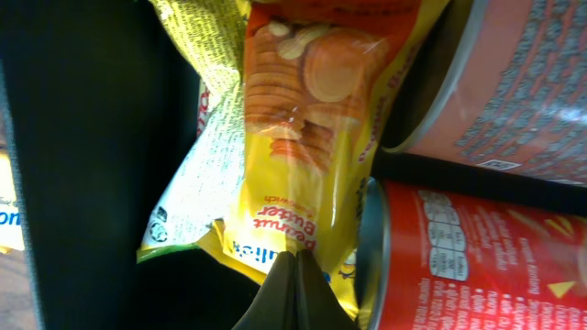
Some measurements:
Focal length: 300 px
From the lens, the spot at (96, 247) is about 9.6 centimeters away.
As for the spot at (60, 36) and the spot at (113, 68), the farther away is the spot at (113, 68).
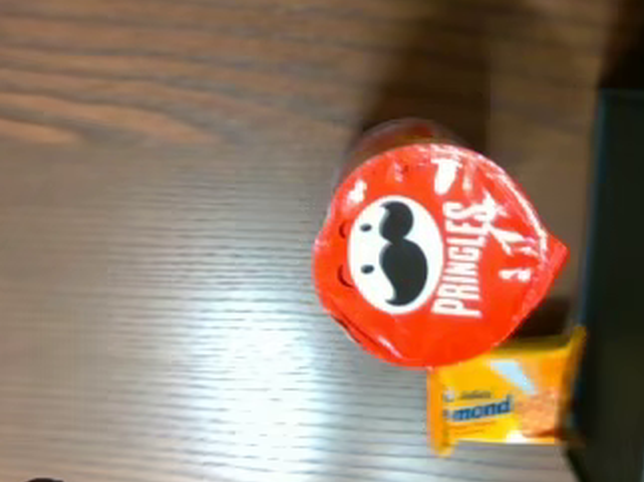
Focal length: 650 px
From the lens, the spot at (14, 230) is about 30.5 centimeters away.
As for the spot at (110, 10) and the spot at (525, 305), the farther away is the spot at (110, 10).
